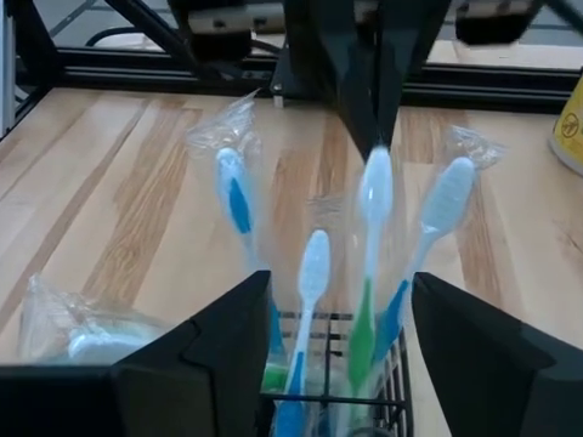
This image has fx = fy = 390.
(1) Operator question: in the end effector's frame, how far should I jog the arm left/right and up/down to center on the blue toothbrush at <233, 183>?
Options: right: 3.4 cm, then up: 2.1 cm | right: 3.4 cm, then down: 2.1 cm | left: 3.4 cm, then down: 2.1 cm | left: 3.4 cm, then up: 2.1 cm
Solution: left: 3.4 cm, then up: 2.1 cm
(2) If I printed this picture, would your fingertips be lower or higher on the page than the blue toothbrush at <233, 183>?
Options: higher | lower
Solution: lower
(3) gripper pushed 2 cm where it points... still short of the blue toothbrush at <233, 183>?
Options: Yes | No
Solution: Yes
